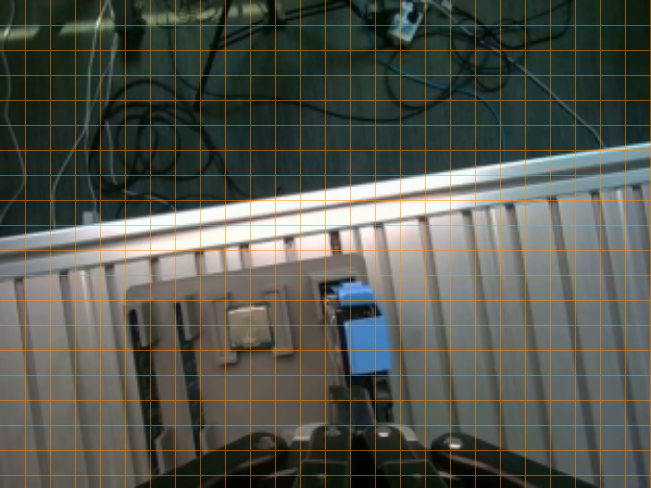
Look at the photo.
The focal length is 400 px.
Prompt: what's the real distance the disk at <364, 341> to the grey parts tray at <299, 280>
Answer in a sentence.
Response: The estimated distance from the grey parts tray at <299, 280> to the disk at <364, 341> is 6.3 inches.

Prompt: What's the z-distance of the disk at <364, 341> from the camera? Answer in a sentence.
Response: The camera sees the disk at <364, 341> at a depth of 7.7 inches.

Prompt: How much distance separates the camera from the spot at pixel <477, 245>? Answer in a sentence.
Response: The photo places the spot at pixel <477, 245> at a depth of 14.1 inches.

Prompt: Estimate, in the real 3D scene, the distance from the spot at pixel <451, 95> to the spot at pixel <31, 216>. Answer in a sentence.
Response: The segment joining the spot at pixel <451, 95> and the spot at pixel <31, 216> has a length of 51.5 inches.

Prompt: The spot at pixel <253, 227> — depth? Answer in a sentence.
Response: In this image, the depth of the spot at pixel <253, 227> is roughly 14.0 inches.

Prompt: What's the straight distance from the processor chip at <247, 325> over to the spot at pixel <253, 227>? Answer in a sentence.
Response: As the crow flies, the processor chip at <247, 325> to the spot at pixel <253, 227> is 3.4 inches.

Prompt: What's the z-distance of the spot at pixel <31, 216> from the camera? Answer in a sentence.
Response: The spot at pixel <31, 216> lies at roughly 46.7 inches from the camera.

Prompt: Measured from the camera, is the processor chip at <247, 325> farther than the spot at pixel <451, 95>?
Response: no

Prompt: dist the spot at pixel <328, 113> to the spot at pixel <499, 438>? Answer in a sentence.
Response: The actual distance between the spot at pixel <328, 113> and the spot at pixel <499, 438> is close to 40.6 inches.

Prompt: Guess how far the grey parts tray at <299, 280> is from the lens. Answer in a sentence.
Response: The distance between the lens and the grey parts tray at <299, 280> is 13.7 inches.

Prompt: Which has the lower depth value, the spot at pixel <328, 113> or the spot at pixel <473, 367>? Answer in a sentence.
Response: Of the spot at pixel <328, 113> and the spot at pixel <473, 367>, the camera is closer to the spot at pixel <473, 367>.

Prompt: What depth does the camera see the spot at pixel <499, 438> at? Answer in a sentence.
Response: From where the picture was taken, the spot at pixel <499, 438> is about 13.9 inches away.

